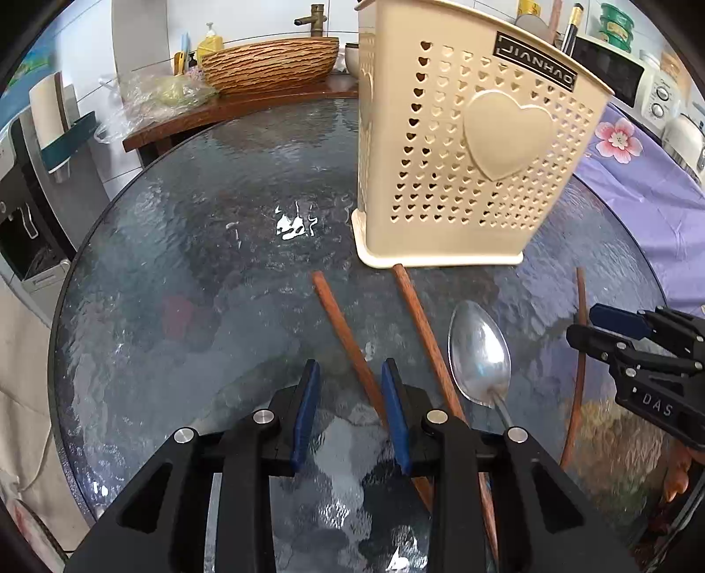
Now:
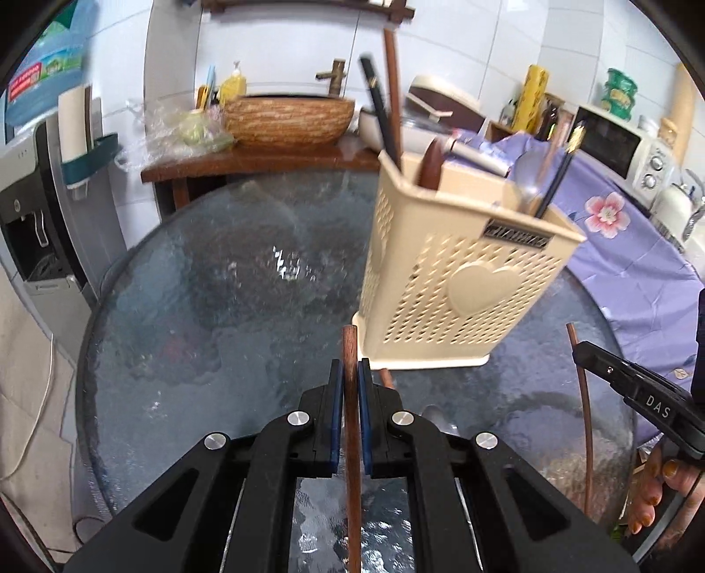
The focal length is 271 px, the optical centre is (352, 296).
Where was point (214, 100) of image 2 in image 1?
[191, 62]
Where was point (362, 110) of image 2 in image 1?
[348, 46]
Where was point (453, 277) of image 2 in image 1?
[470, 107]
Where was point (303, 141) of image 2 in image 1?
[287, 80]
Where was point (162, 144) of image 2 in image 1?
[141, 110]
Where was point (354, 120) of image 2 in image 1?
[340, 59]
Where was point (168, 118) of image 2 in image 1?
[145, 85]
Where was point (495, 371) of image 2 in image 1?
[534, 273]
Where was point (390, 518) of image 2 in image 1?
hidden
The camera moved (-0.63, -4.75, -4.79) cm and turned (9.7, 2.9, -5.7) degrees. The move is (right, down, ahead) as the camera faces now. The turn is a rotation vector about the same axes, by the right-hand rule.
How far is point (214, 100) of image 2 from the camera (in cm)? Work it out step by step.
In image 1: (191, 62)
Lens distortion: too large to triangulate
Estimated depth: about 66.1 cm
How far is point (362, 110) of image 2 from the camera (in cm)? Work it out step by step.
In image 1: (348, 46)
Lens distortion: too large to triangulate
Estimated depth: about 63.0 cm
